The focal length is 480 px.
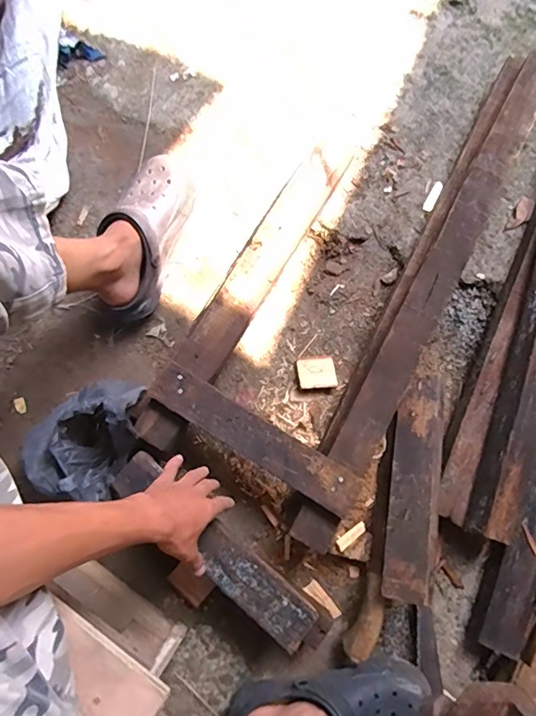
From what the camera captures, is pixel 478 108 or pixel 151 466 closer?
pixel 151 466

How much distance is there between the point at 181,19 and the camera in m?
1.057

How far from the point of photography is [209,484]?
25.05 inches

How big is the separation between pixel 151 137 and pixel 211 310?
372mm

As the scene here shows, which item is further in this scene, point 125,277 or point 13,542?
point 125,277

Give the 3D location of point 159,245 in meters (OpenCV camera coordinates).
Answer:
(-0.172, -0.179, 0.765)

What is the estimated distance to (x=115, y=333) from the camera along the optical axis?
819 mm

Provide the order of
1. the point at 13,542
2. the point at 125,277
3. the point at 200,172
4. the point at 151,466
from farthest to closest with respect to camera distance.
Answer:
1. the point at 200,172
2. the point at 125,277
3. the point at 151,466
4. the point at 13,542

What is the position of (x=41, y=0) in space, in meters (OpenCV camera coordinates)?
(-0.397, -0.625, 0.845)

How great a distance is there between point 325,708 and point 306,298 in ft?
1.946

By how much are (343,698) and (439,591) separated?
204mm

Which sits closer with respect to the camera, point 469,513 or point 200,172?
point 469,513

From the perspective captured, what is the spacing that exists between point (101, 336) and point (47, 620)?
48.6 centimetres

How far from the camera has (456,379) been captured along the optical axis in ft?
2.634

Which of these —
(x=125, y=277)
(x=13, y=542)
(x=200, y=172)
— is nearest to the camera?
(x=13, y=542)

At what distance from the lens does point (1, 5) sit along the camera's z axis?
2.796ft

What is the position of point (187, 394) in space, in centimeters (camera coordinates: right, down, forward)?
(-11.3, 5.2, 67.7)

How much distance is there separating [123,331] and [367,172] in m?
0.511

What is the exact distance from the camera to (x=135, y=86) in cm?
89.5

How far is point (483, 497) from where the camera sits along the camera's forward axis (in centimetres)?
67.6

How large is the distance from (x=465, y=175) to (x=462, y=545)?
578mm

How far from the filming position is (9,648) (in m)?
0.378

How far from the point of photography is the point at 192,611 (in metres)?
0.708
